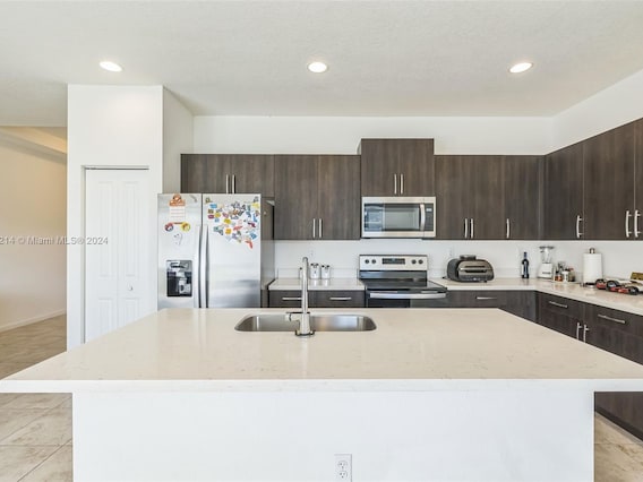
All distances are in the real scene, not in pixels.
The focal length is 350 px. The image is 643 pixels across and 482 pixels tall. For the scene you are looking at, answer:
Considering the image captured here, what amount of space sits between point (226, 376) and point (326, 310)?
96cm

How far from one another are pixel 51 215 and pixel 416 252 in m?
5.80

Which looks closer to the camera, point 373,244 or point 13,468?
point 13,468

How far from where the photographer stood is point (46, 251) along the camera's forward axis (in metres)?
5.72

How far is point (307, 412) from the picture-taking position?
129 centimetres

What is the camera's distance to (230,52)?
2.54 m

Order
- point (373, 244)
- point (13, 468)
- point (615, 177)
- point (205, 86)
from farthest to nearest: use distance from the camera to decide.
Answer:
point (373, 244)
point (205, 86)
point (615, 177)
point (13, 468)

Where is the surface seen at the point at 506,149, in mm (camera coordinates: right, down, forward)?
(2059, -1013, 3923)

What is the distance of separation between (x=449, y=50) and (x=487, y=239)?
1892 millimetres

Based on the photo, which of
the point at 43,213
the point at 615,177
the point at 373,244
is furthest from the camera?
the point at 43,213

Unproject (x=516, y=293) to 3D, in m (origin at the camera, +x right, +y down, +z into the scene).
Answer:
(1.79, 0.48, 3.24)

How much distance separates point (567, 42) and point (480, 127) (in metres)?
1.56

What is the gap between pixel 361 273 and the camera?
3765mm

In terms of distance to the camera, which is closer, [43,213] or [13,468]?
[13,468]

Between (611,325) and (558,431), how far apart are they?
1576 millimetres

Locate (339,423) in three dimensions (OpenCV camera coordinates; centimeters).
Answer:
(6, 67, 129)

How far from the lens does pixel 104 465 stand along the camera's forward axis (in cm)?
129

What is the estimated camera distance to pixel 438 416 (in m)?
1.28

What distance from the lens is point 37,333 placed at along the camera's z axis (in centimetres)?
494

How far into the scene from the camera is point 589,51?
250cm

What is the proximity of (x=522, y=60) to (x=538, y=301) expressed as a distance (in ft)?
6.68

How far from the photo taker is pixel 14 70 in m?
2.85

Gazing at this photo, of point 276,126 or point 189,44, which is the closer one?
point 189,44
